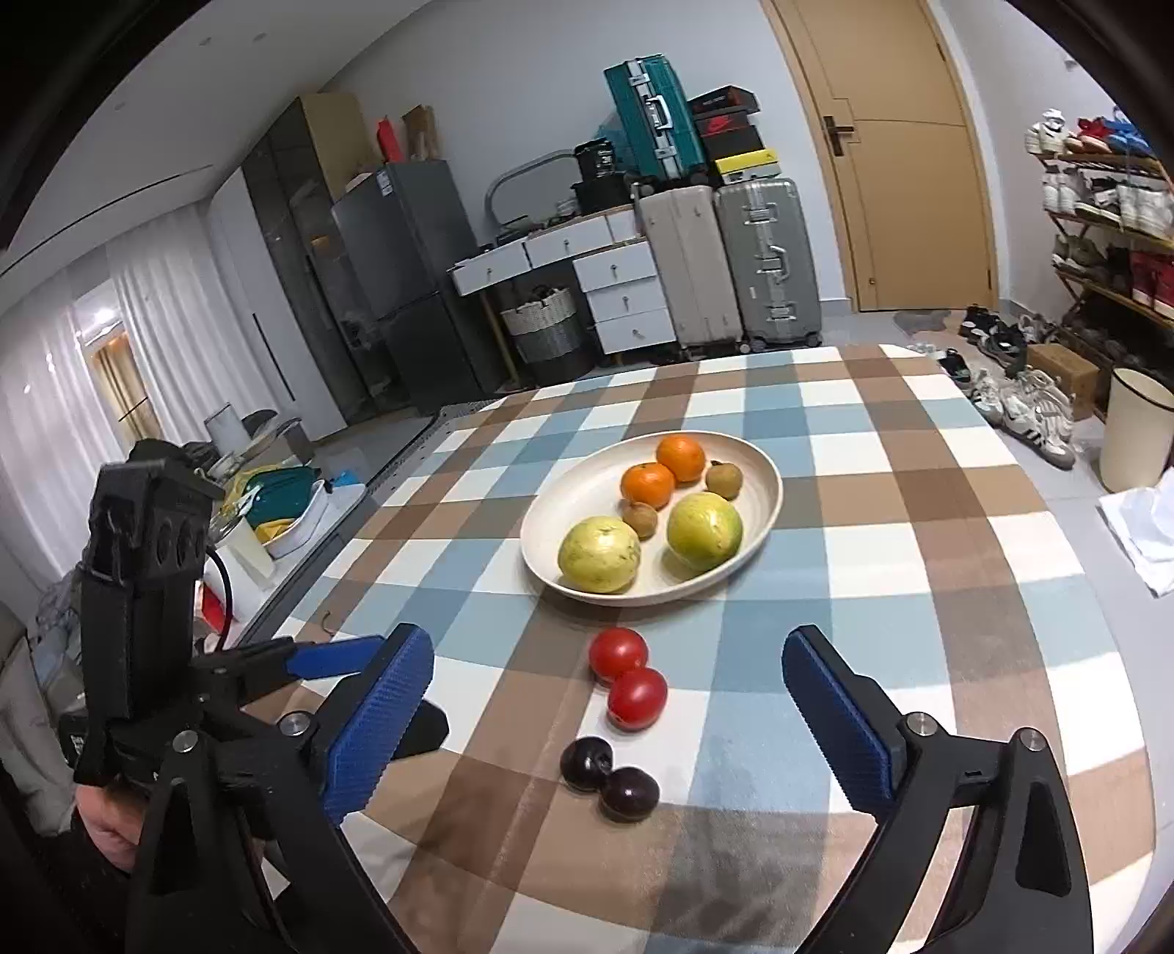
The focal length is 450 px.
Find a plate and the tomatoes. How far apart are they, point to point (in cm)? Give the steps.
Plate: at (566, 507), depth: about 38.5 cm
Tomatoes: at (618, 654), depth: about 22.8 cm
Difference in the image plane: about 8.8 cm
Depth difference = 38.5 - 22.8 = 15.7 cm
Total distance = sqrt(difference in the image plane^2 + depth difference^2) = sqrt(8.8^2 + 15.7^2) = 18.0 cm
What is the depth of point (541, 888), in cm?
15.2
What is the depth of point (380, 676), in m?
0.085
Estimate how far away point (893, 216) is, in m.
1.526
